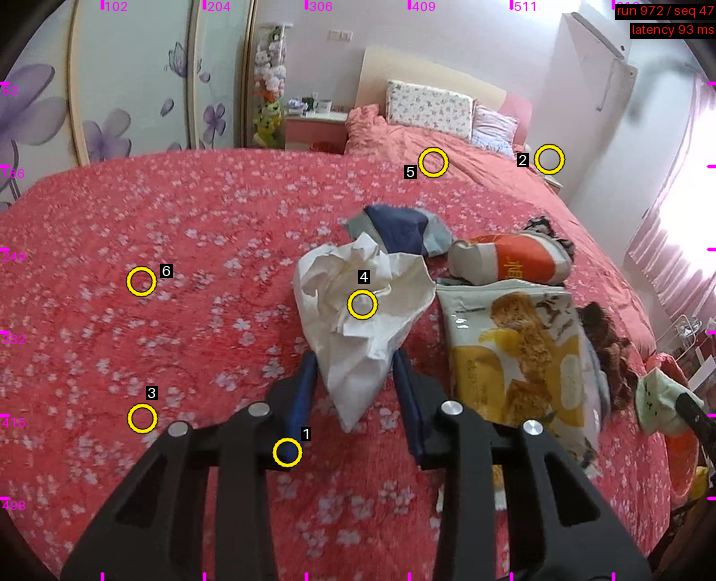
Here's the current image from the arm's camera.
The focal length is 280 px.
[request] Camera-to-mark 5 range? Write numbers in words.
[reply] One thousand one hundred eighty-three millimetres.
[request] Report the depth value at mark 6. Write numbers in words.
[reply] One hundred sixty-two millimetres.
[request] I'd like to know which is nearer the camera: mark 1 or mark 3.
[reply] Mark 1.
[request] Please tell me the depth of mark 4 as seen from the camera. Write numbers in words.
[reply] One hundred fourteen millimetres.
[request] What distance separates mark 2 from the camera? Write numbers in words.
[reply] Two thousand five millimetres.
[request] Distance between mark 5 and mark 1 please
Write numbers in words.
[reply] One thousand three hundred sixty millimetres.
